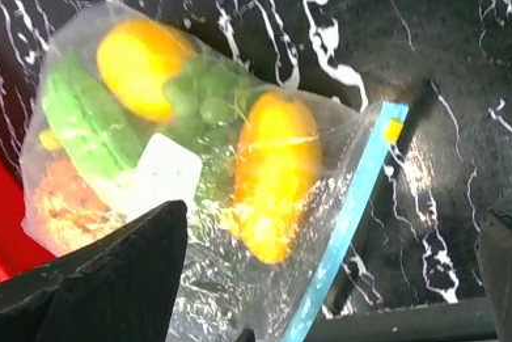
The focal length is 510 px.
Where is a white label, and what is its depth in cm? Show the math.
Location: (168, 171)
Endpoints: (135, 173), (195, 187)
Size in the image = sqrt((195 - 135)^2 + (187 - 173)^2) = 62 px
True size ≈ 4.0 cm
Distance = focal length * true size / size in the image = 510 * 4.0 / 62 = 32.9 cm
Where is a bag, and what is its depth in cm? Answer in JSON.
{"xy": [148, 119], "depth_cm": 33.1}
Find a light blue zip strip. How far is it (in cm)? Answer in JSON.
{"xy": [375, 151], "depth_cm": 31.4}
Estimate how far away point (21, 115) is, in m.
0.523
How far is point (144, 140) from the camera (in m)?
0.324
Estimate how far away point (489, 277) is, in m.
0.138
